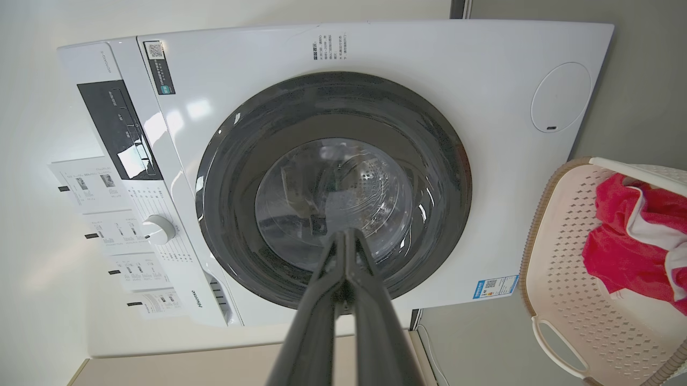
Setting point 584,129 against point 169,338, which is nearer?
point 584,129

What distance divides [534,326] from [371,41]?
1.701 ft

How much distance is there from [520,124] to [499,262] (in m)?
0.33

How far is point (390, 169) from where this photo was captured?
0.48m

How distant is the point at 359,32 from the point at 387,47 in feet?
0.14

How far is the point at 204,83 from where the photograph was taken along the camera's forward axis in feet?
1.21

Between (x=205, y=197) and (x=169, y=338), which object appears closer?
(x=205, y=197)

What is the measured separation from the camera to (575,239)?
435mm

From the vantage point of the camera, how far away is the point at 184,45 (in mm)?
343

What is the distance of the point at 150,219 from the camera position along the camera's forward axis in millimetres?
475

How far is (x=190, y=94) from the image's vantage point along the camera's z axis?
0.37 m

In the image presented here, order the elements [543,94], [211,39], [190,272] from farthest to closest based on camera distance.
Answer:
[190,272] > [543,94] > [211,39]

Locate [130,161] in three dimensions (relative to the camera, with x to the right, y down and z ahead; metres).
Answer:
(-0.349, -0.054, 0.427)

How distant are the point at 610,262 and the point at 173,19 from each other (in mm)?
1002

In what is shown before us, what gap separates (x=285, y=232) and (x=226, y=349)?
1070mm

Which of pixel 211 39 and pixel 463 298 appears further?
pixel 463 298

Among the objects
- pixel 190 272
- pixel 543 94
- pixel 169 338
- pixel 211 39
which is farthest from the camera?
pixel 169 338

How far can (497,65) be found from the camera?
0.38 m

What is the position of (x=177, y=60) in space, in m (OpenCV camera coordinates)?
(-0.225, -0.183, 0.352)

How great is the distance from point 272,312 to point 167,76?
521 mm

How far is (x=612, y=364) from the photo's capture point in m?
0.35

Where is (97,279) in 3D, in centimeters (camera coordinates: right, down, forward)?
(-90.6, 31.5, 94.6)

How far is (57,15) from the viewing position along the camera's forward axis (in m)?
0.57
